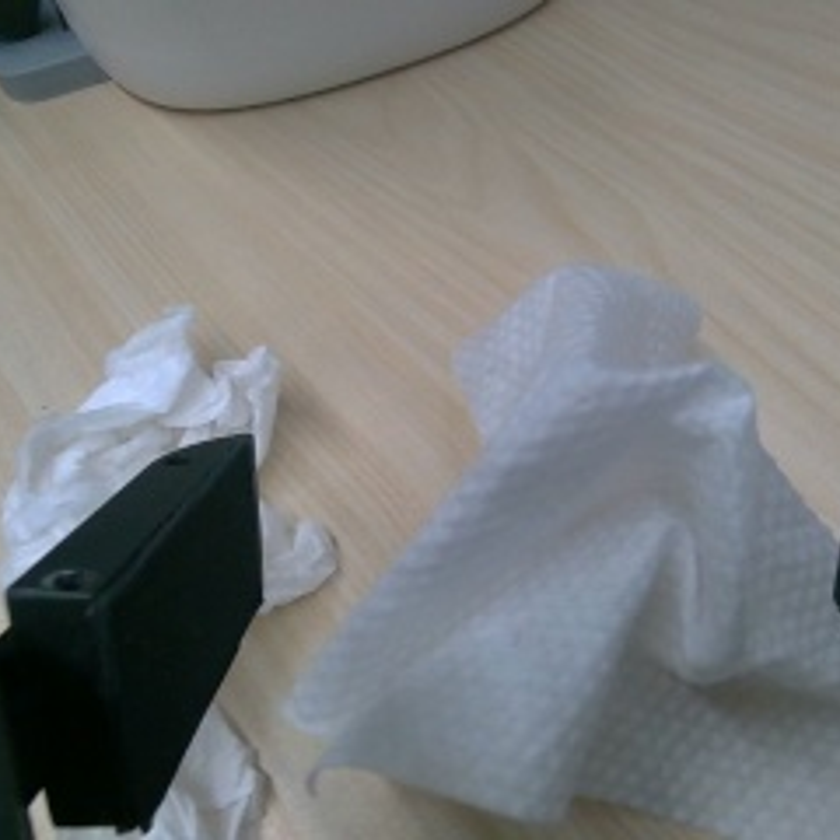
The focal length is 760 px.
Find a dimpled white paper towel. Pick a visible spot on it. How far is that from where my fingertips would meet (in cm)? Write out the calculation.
Where the fingertips would meet: pixel (535, 464), depth ≈ 11.2 cm
Dimpled white paper towel: pixel (628, 579), depth ≈ 12.1 cm
Forward = object depth − fingertip depth = 12.1 − 11.2 = 0.9 cm
Right of the fingertips ≈ 1.6 cm
Down from the fingertips ≈ 1.9 cm
Distance = √(forward² + right² + down²) = √(0.9² + 1.6² + 1.9²) = 2.6 cm
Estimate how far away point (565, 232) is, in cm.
20.9
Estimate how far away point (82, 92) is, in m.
0.253
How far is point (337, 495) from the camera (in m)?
0.171
